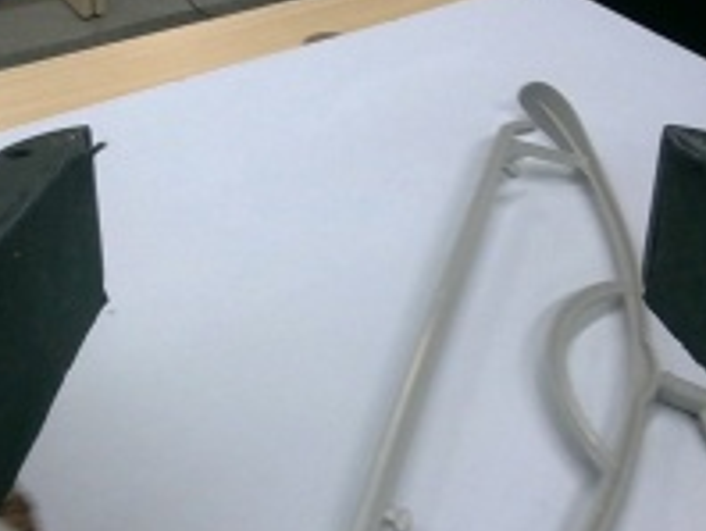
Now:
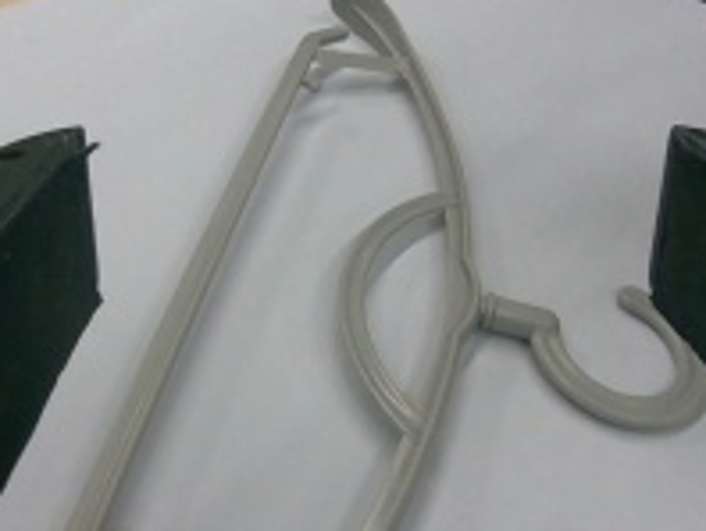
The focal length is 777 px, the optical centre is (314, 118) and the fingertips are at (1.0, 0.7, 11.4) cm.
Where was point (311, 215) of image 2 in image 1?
[512, 284]
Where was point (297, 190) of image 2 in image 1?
[499, 261]
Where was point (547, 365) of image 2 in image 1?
out of view
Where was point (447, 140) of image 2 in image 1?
[623, 233]
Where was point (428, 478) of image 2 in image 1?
[621, 511]
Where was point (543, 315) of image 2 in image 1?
out of view
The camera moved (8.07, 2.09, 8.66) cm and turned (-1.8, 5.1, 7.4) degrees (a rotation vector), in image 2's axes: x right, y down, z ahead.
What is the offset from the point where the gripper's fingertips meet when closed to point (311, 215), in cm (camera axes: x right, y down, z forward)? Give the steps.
Same point in image 1: (512, 284)
Lens distortion: small
With the camera's turn undone = (512, 284) rotated by (1.8, -5.1, -7.4) degrees = (457, 234)
Disparity in x = 457 - 311 = 146 px
Pixels from centre = 457 - 314 = 143 px
Depth = (focal length * move right - pixels from centre * move ahead) / disparity = (777 * 8.07 - 143 * 8.66) / 146 = (6270.39 - 1238.38) / 146 = 5032.01 / 146 = 34.5 cm
Right of the camera = (x - centre x) * depth / focal length = (311 - 314) * 34.5 / 777 = -0.1 cm
Down from the camera = (y - centre y) * depth / focal length = (215 - 118) * 34.5 / 777 = 4.3 cm
Offset = (right, down, depth) - fingertips = (-0.1, 4.3, 34.5) - (1.0, 0.7, 11.4) = (-1.1, 3.6, 23.1) cm
Between the fingers? no
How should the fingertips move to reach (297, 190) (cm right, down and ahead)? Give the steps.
Same point in image 1: (499, 261)
Lens distortion: small
With the camera's turn undone = (499, 261) rotated by (1.8, -5.1, -7.4) degrees = (442, 214)
Disparity in x = 442 - 297 = 145 px
Pixels from centre = 442 - 314 = 128 px
Depth = (focal length * move right - pixels from centre * move ahead) / disparity = (777 * 8.07 - 128 * 8.66) / 145 = (6270.39 - 1108.48) / 145 = 5161.91 / 145 = 35.6 cm
Right of the camera = (x - centre x) * depth / focal length = (297 - 314) * 35.6 / 777 = -0.8 cm
Down from the camera = (y - centre y) * depth / focal length = (190 - 118) * 35.6 / 777 = 3.3 cm
Offset = (right, down, depth) - fingertips = (-0.8, 3.3, 35.6) - (1.0, 0.7, 11.4) = (-1.8, 2.6, 24.2) cm
Between the fingers? no
